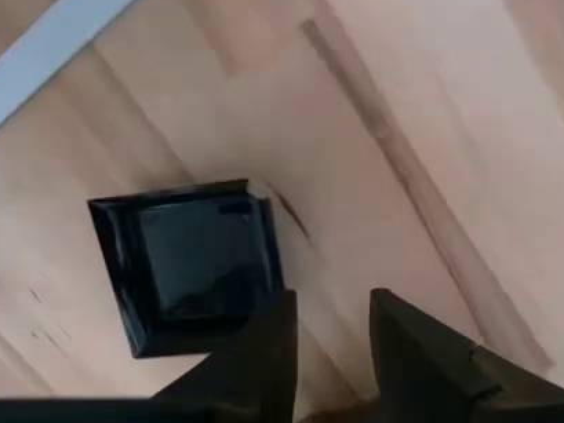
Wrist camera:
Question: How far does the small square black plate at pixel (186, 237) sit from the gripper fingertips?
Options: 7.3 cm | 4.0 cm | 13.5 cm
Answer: 7.3 cm

